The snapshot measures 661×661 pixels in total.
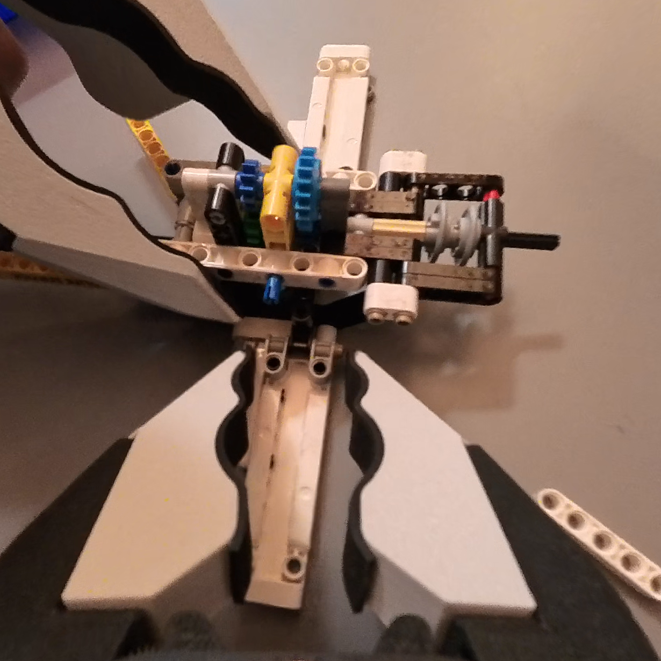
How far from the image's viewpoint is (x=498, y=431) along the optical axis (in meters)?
0.144

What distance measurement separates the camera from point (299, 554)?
0.129 metres

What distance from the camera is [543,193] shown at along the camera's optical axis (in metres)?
0.182

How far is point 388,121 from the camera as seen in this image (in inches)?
8.30

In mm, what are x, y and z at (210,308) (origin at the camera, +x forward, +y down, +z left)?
(139, -5, 39)

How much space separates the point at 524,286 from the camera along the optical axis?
0.544 feet

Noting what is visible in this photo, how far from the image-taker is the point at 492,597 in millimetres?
60

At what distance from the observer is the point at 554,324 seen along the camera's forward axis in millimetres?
158

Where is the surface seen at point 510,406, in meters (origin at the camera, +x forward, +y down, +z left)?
(0.147, 0.027, -0.060)

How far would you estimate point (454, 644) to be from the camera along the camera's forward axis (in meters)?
0.059

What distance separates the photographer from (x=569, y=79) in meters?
0.204

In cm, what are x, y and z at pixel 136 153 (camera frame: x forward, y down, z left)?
(23.0, -8.7, 10.0)
